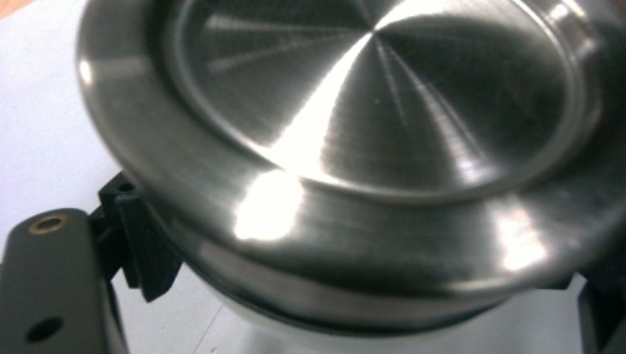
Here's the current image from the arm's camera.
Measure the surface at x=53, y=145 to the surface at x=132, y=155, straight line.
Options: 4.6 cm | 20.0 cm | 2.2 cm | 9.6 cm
20.0 cm
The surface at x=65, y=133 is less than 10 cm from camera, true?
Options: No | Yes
No
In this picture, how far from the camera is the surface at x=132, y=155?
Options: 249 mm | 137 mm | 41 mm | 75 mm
75 mm
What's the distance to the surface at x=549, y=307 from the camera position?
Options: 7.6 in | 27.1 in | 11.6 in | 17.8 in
7.6 in
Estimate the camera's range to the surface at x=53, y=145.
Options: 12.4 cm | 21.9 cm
21.9 cm
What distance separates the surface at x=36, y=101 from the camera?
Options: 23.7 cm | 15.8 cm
23.7 cm
